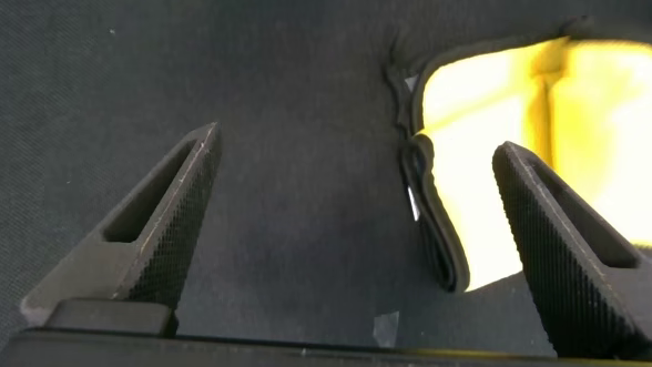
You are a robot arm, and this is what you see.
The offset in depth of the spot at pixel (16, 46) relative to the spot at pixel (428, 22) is -54 millimetres.
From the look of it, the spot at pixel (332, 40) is 238 millimetres from the camera.
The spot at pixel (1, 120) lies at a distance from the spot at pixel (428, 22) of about 273 millimetres.
